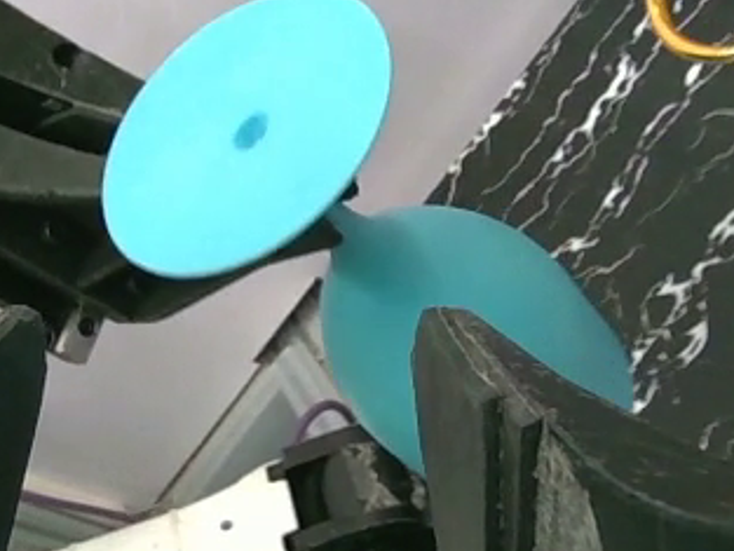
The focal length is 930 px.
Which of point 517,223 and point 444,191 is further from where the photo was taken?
point 444,191

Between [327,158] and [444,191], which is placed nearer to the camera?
[327,158]

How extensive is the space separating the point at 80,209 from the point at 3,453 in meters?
0.116

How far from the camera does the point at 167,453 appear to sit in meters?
0.840

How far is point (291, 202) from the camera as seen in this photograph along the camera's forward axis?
7.12 inches

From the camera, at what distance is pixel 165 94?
0.713 feet

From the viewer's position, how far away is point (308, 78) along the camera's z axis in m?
0.194

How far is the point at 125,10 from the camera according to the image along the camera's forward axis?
2.061 feet

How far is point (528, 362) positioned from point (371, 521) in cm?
36.2

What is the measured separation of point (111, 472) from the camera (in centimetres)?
82.4

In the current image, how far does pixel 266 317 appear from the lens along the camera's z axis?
0.809 m

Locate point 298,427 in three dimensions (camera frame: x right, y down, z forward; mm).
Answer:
(-57, 123, 759)

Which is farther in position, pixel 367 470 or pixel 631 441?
pixel 367 470

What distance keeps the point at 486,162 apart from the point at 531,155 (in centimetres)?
4.4

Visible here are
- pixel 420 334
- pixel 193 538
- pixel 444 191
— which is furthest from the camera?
pixel 444 191

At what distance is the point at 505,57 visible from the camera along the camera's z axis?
0.754 meters

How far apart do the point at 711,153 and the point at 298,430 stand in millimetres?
376

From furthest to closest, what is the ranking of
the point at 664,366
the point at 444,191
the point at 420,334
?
the point at 444,191, the point at 664,366, the point at 420,334

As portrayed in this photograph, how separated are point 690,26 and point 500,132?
160 mm

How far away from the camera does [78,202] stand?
0.219 m

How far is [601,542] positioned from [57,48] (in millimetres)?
199

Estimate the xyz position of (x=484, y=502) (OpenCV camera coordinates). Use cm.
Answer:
(1.3, 2.6, 10.9)

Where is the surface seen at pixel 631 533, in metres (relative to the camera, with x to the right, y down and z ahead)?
(0.019, 0.018, 0.069)
